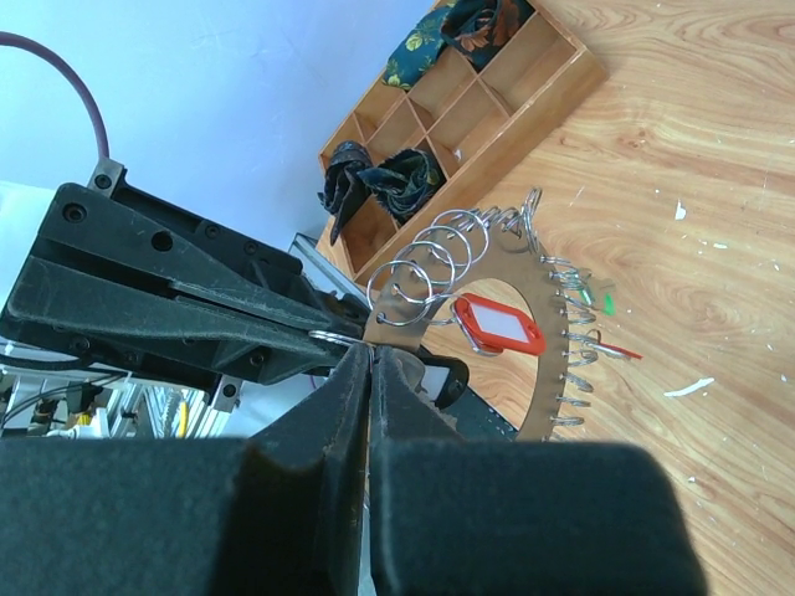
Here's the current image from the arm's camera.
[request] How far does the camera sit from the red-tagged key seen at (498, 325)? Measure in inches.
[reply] Depth: 7 in.
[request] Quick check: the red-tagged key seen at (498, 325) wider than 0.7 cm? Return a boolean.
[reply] True
